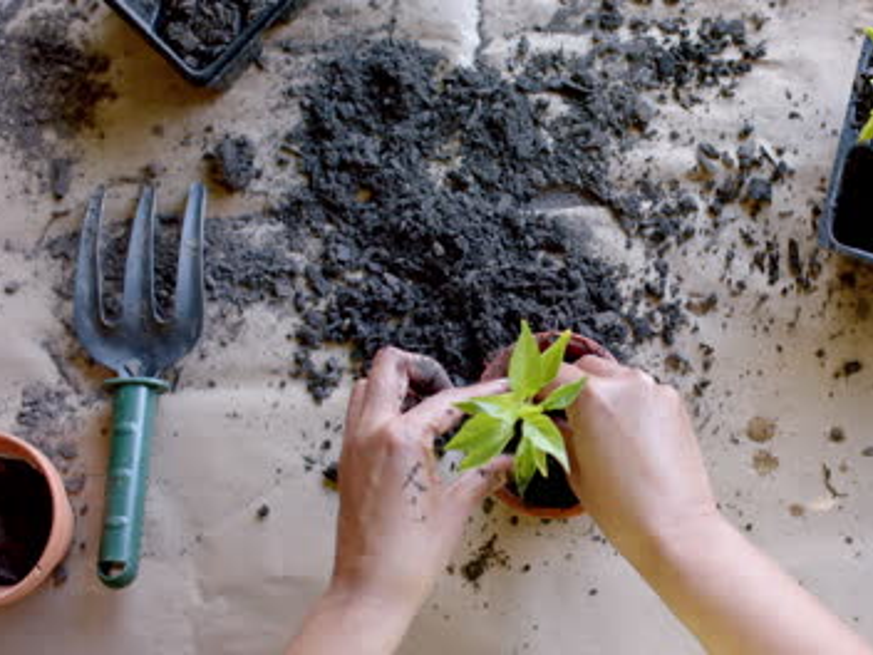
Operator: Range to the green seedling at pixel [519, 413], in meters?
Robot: Around 0.840 meters
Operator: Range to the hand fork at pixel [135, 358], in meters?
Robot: Around 1.019 meters
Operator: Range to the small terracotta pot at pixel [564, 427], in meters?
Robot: Around 0.919 meters
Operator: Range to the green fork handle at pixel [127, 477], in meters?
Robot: Around 0.995 meters
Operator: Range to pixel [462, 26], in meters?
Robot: Around 1.085 meters
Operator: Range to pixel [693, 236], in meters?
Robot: Around 1.060 meters
